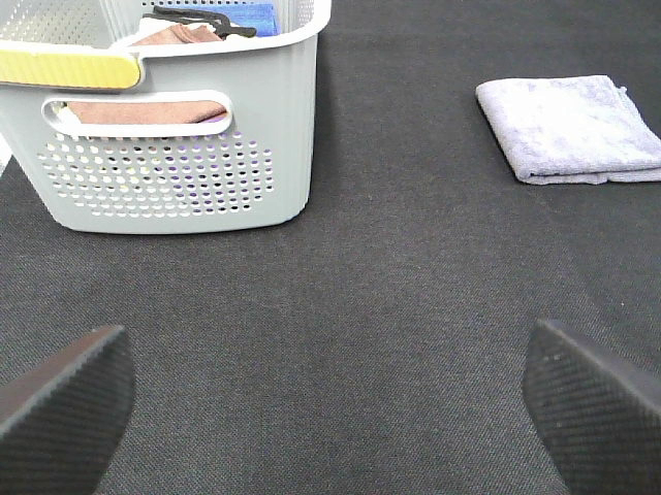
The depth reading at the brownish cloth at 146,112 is 38.2 centimetres.
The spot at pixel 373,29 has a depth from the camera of 66.3 centimetres.
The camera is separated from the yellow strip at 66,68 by 28.9 centimetres.
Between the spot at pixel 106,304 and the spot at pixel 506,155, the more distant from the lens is the spot at pixel 506,155.
